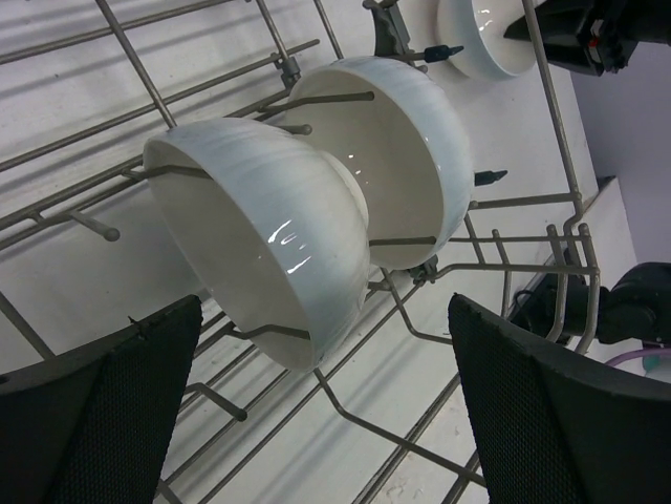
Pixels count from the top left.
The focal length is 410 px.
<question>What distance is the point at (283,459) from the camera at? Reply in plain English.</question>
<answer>The point at (283,459) is at a depth of 29 centimetres.</answer>
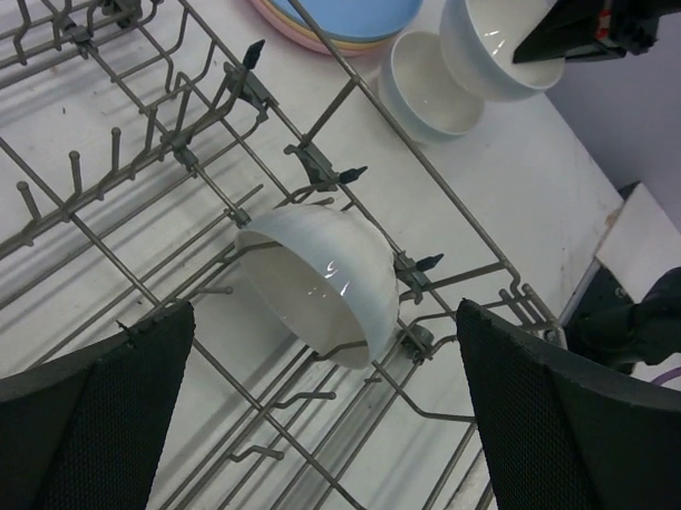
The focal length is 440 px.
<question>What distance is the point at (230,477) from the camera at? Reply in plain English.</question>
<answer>The point at (230,477) is at a depth of 30 centimetres.</answer>
